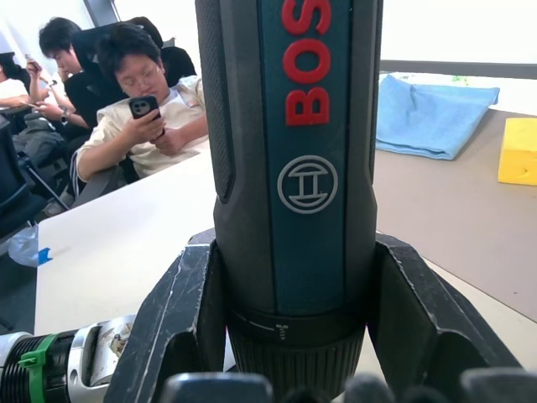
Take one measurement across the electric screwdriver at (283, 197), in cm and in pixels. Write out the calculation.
True size: about 3.2 cm
Endpoints: (217, 197), (373, 197)
Size in the image = 373 - 217 = 156 px
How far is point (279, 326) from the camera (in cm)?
7.4
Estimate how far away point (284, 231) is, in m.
0.07
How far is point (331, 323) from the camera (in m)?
0.07
